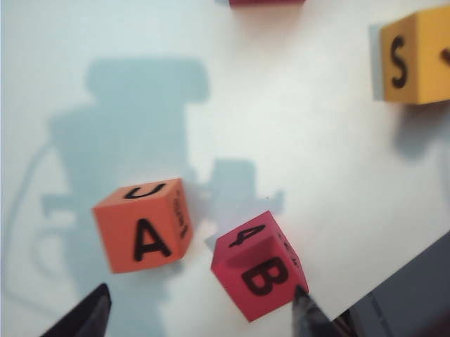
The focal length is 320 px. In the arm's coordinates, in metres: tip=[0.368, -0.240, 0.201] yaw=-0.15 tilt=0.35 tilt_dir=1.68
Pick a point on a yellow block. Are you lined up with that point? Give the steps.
Yellow block: at (415, 41)
Where the gripper would land: (238, 181)
Gap right in the picture: about 0.099 m
Gap up in the picture: about 0.096 m
Picture right, in the arm's axes = (cos(yaw), sin(yaw)) = (cos(-0.15), sin(-0.15)) = (0.989, -0.149)
Picture up, in the arm's axes = (-sin(yaw), cos(yaw)) = (0.149, 0.989)
Move = gap right * picture right + gap up * picture up = 0.099 * (0.989, -0.149) + 0.096 * (0.149, 0.989) = (0.112, 0.080) m
New position = tip + move = (0.368, -0.240) + (0.112, 0.080) = (0.480, -0.160) m
Distance to move = sqrt(0.112^2 + 0.080^2) = 0.138 m
Lined up (within 0.02 m)? 0.138 >= 0.02, so no
